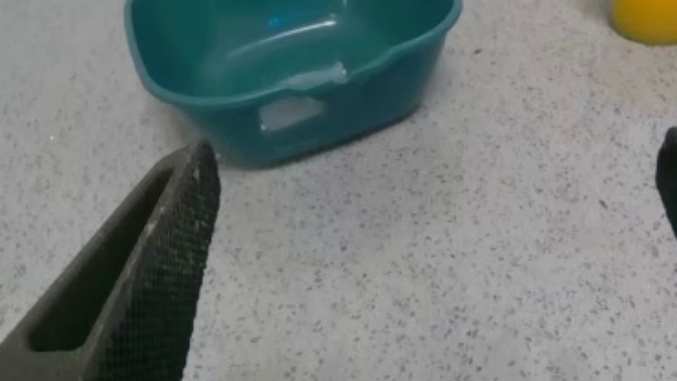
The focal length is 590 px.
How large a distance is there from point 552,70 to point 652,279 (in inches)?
7.73

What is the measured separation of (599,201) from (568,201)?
18 mm

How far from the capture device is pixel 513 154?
14.94 inches

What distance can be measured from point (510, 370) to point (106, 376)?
238mm

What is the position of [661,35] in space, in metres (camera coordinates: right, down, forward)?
(0.249, -0.120, 0.429)

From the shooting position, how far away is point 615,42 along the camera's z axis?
1.470 ft

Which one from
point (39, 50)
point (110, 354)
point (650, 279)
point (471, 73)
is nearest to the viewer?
point (110, 354)

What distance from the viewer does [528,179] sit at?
36.2 cm

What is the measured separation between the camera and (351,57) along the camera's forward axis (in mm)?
487

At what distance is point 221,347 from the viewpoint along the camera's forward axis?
31.3 cm

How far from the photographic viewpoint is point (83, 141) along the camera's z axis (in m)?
0.46

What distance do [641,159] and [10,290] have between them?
392 mm

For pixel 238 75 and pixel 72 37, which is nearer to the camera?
pixel 238 75

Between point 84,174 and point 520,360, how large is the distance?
31.9 cm

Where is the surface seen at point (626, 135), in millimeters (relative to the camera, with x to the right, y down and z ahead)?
(192, -36, 374)

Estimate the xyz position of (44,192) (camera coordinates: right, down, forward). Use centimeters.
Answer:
(-20.0, 0.1, 42.4)

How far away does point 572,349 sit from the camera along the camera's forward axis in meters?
0.28

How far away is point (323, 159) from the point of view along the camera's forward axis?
15.87 inches

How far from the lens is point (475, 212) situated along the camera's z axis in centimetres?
35.0

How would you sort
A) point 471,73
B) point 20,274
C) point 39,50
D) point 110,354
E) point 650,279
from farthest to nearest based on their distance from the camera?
point 39,50, point 471,73, point 20,274, point 650,279, point 110,354

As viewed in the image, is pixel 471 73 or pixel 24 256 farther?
pixel 471 73

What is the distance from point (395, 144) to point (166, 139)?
17.0 cm
